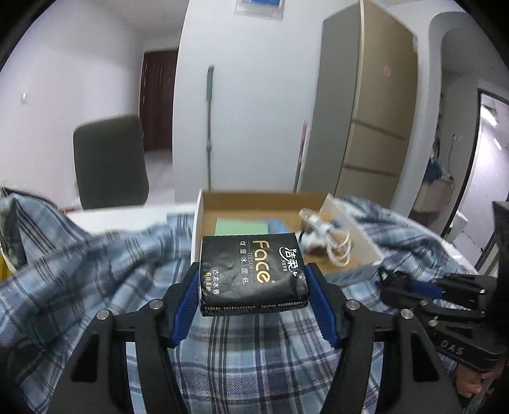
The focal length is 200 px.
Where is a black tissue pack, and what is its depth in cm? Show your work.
Position in the image: (253, 271)
Edge pixels: (199, 276), (305, 272)
Span in the image = sqrt((305 - 199)^2 + (276 - 272)^2) = 106 px
True span ≈ 6.4 cm
Depth = focal length * true span / span in the image = 200 * 6.4 / 106 = 12.1 cm
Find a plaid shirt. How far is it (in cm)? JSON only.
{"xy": [95, 280], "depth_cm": 14.4}
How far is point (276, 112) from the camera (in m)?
1.194
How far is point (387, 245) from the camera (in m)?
0.307
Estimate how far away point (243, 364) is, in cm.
13.7
